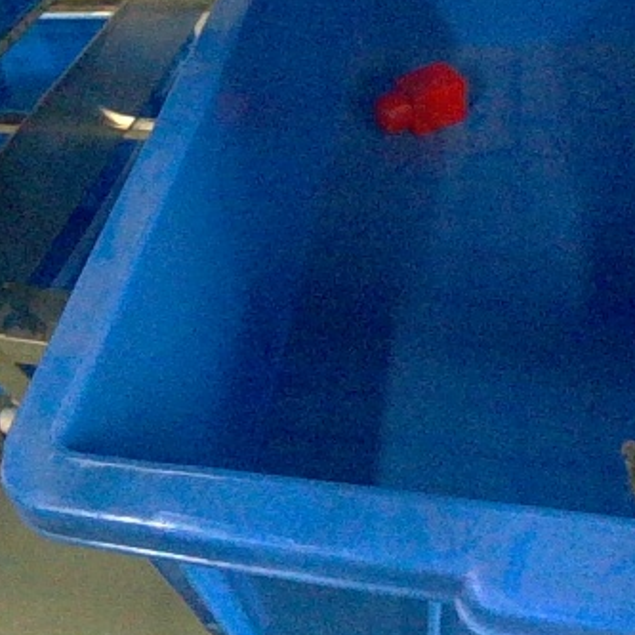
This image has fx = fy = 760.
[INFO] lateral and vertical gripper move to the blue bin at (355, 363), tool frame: 46 millimeters to the right, 184 millimeters down
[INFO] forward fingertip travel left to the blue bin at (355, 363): 246 millimeters
